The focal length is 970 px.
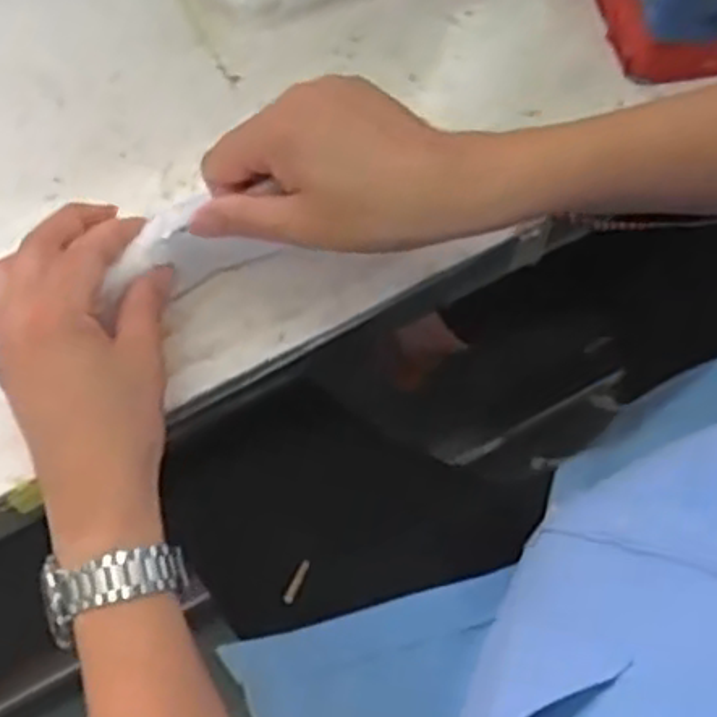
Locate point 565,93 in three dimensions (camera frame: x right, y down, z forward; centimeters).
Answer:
(12.4, -16.1, 59.7)

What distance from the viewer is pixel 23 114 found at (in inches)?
23.54

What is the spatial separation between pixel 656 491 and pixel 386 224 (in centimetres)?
16.5

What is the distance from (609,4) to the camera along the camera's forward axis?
23.86 inches

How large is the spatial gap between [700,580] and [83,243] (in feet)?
1.069

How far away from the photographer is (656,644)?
29.9cm

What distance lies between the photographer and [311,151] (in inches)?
17.79

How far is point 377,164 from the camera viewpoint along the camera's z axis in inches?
17.48

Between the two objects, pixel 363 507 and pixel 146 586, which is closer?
pixel 146 586

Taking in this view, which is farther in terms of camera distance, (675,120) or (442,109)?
(442,109)

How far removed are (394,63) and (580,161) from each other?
192mm

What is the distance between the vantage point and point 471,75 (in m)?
0.602

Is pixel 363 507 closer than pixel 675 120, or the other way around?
pixel 675 120

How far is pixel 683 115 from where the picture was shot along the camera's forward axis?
1.504ft

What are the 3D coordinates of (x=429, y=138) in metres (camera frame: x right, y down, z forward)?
(0.033, -0.105, 0.465)

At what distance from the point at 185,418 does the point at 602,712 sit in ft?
0.980

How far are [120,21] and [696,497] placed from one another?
458 millimetres

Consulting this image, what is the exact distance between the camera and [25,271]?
0.465 meters

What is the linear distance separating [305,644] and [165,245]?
24.6 centimetres

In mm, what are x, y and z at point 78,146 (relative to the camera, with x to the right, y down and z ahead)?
(-170, -129, 577)

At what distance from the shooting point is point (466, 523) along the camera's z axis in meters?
0.618
